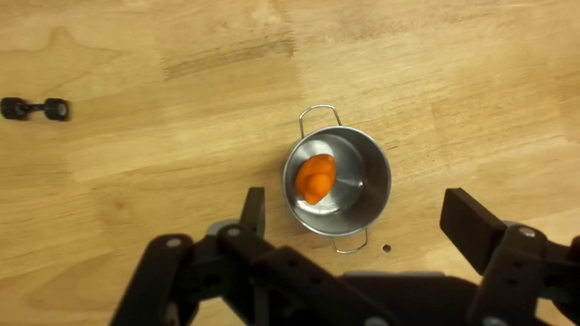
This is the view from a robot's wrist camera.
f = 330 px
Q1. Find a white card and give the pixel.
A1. I can't spot any white card.

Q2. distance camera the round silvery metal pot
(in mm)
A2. In this image, the depth of the round silvery metal pot is roughly 331 millimetres.

